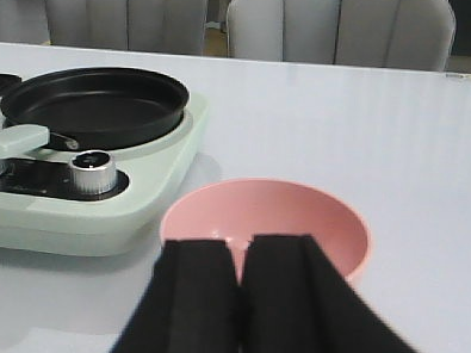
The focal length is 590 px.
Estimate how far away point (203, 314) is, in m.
0.09
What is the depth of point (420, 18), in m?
1.21
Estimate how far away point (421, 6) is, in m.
1.21
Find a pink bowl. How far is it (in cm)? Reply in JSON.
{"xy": [237, 209], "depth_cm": 42.4}
